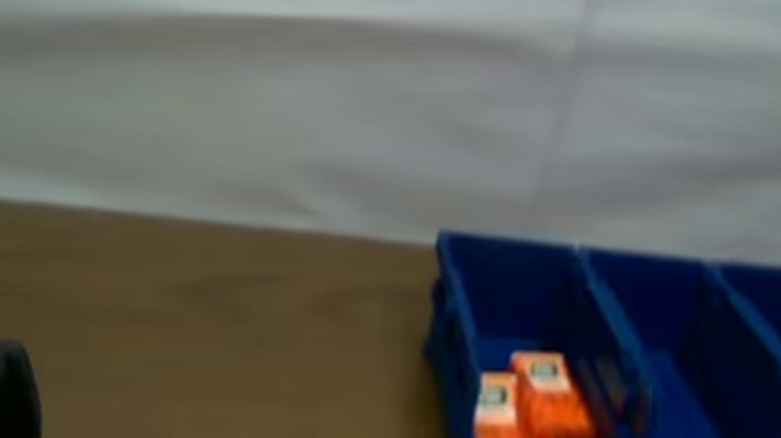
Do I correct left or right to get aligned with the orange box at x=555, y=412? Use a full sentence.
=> Relative to my fingers, the orange box at x=555, y=412 is on my right.
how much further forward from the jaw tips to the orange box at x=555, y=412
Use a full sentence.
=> In the gripper's forward direction, the gap from the tips to the orange box at x=555, y=412 measures 10.0 inches.
